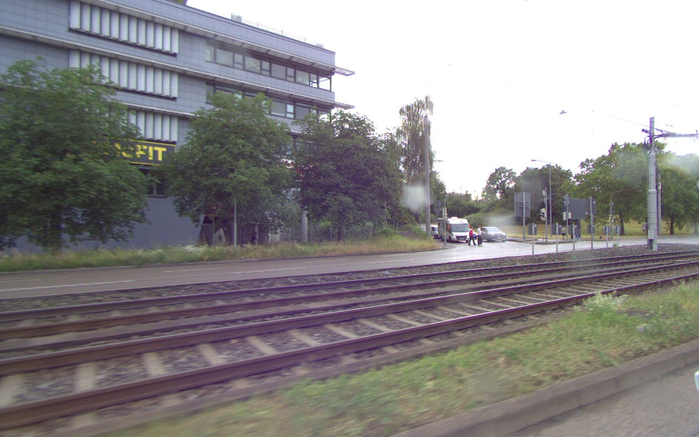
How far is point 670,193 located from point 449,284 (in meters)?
85.2

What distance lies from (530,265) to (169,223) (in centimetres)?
2853

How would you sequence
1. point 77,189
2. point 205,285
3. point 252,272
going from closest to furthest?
point 205,285 → point 252,272 → point 77,189

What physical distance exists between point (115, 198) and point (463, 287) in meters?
16.5

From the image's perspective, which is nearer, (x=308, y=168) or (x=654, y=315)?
(x=654, y=315)

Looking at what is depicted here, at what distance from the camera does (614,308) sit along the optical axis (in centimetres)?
554

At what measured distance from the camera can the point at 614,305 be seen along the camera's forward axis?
5.67m

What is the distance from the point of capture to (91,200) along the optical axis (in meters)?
17.1

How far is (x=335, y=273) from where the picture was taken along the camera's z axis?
36.1ft

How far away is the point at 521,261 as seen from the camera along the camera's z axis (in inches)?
599

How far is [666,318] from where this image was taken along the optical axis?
5.12m

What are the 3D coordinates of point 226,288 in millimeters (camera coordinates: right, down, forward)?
(-2833, 1545, 8652)

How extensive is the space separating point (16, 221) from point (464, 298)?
62.0ft

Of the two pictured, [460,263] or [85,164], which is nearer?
[460,263]

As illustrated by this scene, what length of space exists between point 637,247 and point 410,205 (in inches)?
993

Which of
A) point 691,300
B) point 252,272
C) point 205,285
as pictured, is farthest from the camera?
point 252,272

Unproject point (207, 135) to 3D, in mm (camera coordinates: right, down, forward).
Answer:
(-8684, -4872, 23091)

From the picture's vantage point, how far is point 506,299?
26.6 feet

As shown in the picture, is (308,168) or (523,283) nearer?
(523,283)

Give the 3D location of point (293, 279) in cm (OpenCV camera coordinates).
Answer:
(-152, 158, 1016)

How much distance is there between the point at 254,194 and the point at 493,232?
31.9 metres

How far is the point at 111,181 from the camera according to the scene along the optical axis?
17425mm

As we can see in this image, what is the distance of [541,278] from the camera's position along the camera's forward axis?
36.1 ft
